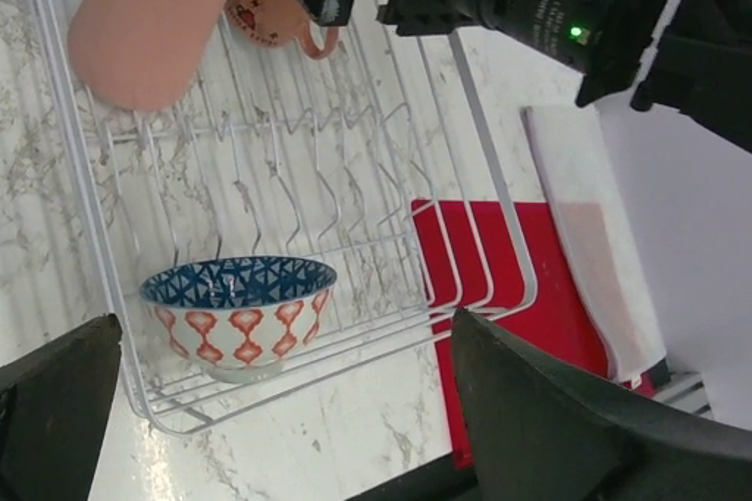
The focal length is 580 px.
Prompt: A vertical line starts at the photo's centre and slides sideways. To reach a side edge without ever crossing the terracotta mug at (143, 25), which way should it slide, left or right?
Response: Right.

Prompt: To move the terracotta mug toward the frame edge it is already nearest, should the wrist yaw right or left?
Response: Right.

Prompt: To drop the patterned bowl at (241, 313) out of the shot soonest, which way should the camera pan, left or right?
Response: Right.

